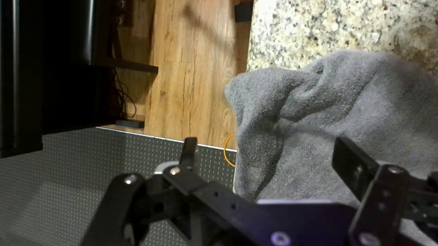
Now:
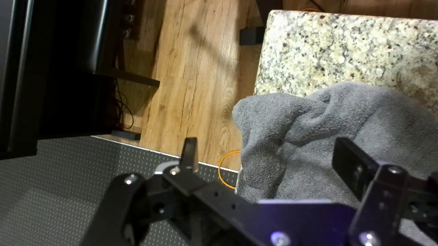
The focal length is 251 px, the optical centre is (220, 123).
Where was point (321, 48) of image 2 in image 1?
[312, 16]
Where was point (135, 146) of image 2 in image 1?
[140, 134]
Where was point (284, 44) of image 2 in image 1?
[274, 15]
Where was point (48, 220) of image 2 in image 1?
[65, 210]
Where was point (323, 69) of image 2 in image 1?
[316, 38]
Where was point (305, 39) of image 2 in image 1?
[295, 7]
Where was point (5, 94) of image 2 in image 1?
[3, 92]
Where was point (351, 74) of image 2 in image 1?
[346, 41]
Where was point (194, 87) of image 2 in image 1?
[193, 70]
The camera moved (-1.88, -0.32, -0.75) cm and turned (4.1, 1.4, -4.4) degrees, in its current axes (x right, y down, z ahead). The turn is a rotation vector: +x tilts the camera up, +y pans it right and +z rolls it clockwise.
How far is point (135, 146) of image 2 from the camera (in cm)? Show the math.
Same point in image 1: (140, 134)
Lens distortion: small
Corrected for the turn = (140, 134) rotated by (-4.1, -1.4, 4.4) degrees = (131, 146)
Disparity in x = 131 - 135 = -4 px, too small to triangulate
Depth: about 148.9 cm
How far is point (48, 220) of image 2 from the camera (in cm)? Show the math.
Same point in image 1: (65, 210)
Lens distortion: small
Corrected for the turn = (65, 210) rotated by (-4.1, -1.4, 4.4) degrees = (45, 219)
Disparity in x = 45 - 48 = -3 px, too small to triangulate
Depth: about 165.6 cm
